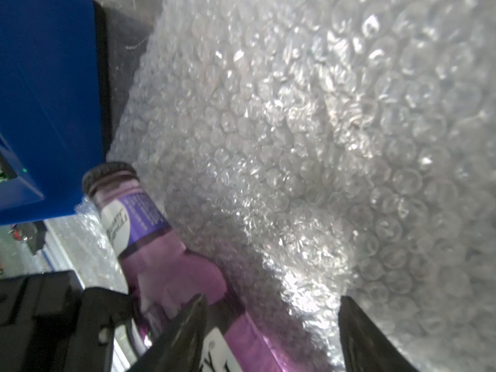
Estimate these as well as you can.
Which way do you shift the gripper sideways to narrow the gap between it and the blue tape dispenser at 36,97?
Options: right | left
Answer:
left
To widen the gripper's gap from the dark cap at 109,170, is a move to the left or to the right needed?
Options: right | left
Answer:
right
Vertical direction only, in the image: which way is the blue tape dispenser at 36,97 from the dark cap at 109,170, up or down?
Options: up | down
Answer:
up
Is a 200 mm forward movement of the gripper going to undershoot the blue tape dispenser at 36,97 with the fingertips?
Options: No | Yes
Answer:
No
